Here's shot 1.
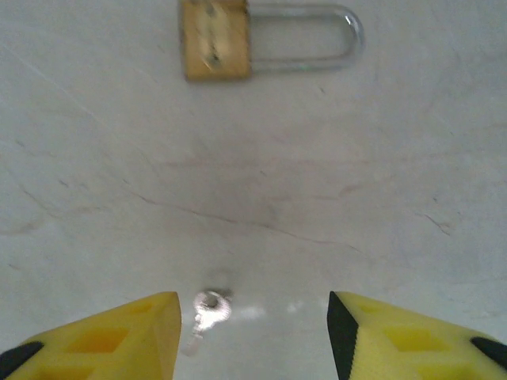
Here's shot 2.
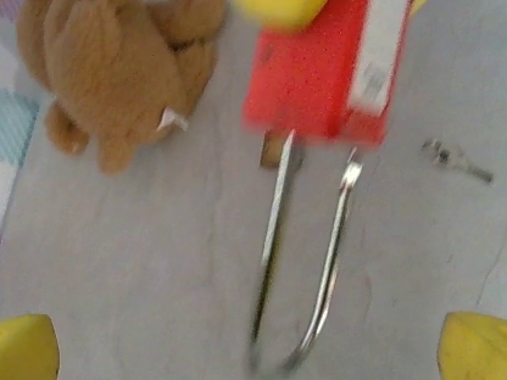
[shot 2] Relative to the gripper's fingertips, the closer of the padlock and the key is the padlock.
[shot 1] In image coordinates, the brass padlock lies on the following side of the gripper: left.
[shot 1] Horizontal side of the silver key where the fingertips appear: right
